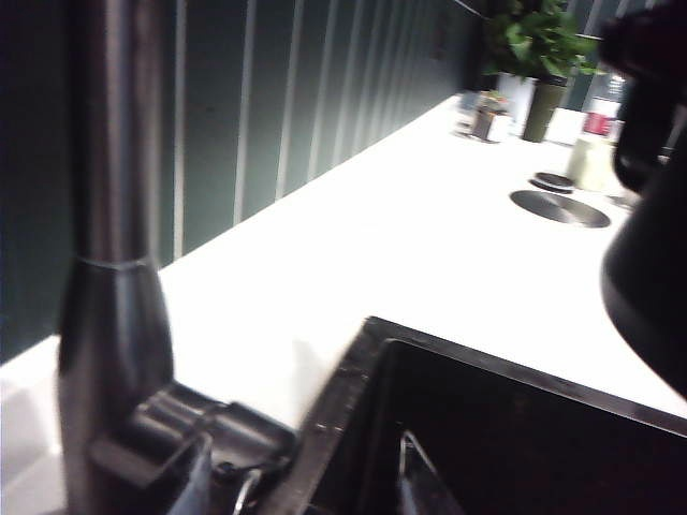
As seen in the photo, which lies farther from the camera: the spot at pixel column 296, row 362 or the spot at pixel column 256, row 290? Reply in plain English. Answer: Probably the spot at pixel column 256, row 290.
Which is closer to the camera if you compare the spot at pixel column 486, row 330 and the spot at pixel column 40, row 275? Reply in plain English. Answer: Should be the spot at pixel column 40, row 275.
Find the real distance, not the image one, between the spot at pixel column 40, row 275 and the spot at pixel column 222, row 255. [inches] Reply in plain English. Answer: The distance is about 5.8 inches.
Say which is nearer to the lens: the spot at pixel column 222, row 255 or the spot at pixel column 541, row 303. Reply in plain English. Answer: The spot at pixel column 222, row 255, by the look of it.
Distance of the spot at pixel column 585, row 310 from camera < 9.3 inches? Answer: No.
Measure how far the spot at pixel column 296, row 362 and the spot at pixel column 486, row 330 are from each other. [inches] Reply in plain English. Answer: roughly 7.1 inches
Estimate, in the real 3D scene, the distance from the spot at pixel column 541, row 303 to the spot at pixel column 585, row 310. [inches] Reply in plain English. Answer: Just about 1.8 inches.
